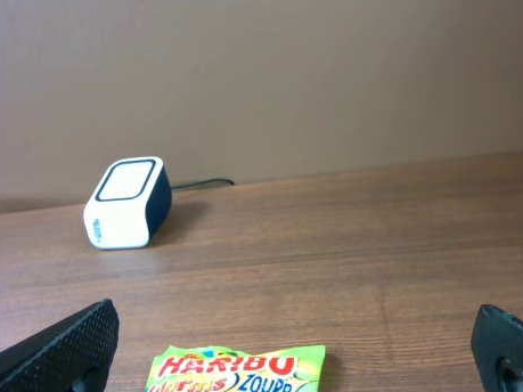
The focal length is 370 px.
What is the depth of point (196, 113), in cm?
59.7
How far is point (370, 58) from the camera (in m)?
0.557
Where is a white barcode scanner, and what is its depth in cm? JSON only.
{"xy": [130, 203], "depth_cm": 48.2}
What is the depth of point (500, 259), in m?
0.381
